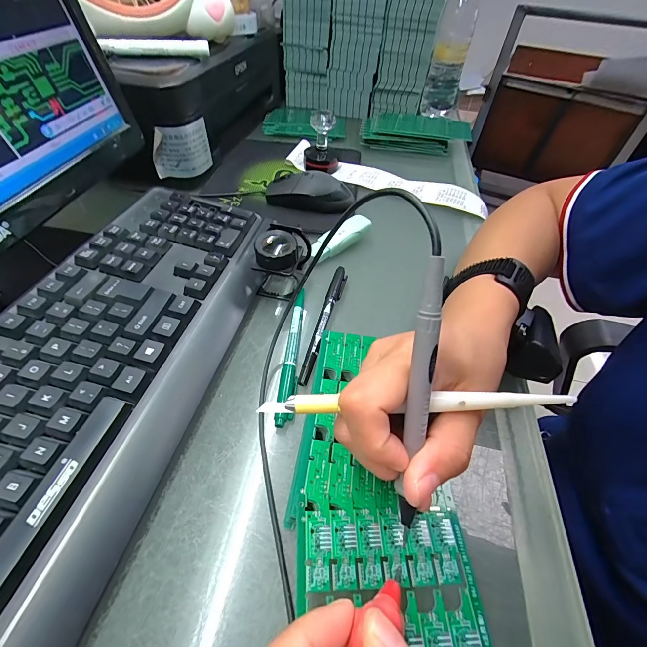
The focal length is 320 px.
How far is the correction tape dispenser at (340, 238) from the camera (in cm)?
36.4
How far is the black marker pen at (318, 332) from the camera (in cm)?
29.5
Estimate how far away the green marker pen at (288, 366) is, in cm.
26.9
